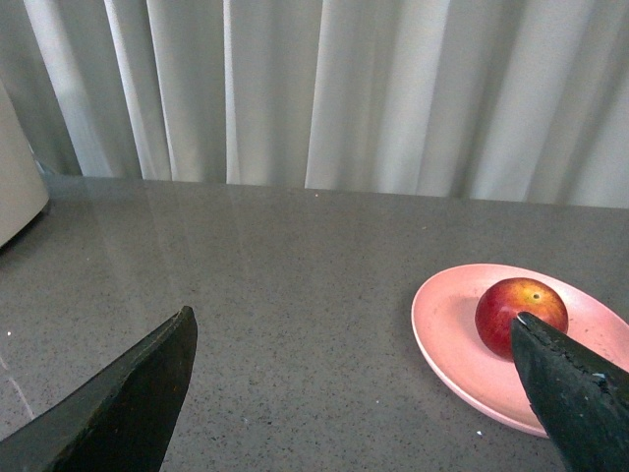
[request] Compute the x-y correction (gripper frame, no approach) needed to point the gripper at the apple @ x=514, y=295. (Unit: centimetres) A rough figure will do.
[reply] 18 cm right and 16 cm down
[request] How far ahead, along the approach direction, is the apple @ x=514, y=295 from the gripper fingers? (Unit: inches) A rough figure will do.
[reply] 8 in
